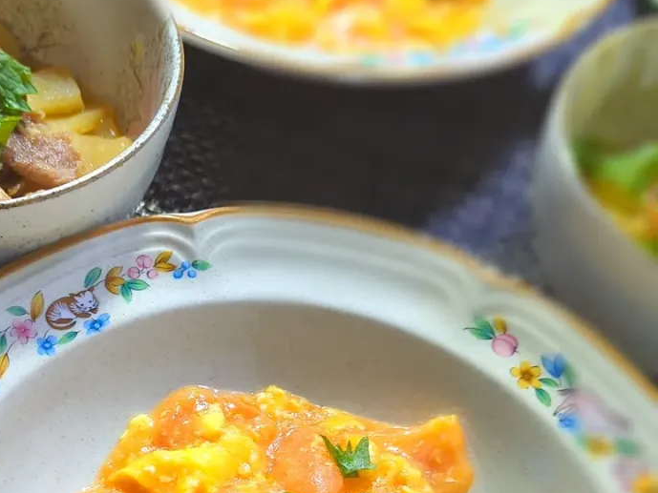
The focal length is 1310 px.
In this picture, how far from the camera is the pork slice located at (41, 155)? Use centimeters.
35.4 centimeters or so.
